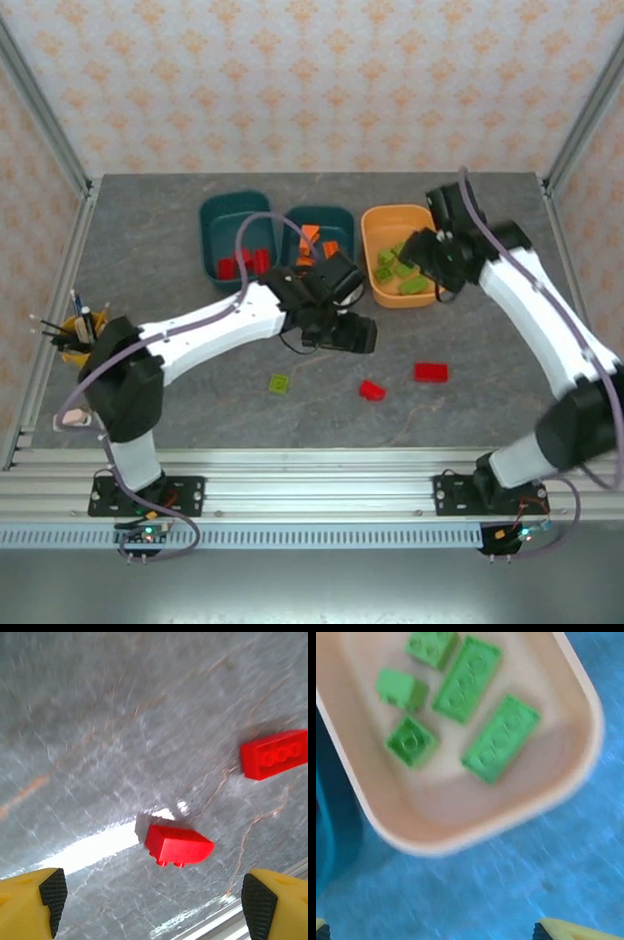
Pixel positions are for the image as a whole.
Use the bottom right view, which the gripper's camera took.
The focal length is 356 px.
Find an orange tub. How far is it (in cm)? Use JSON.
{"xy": [426, 813], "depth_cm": 29.5}
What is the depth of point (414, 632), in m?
0.279
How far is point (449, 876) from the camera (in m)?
0.298
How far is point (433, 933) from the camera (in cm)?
30.3
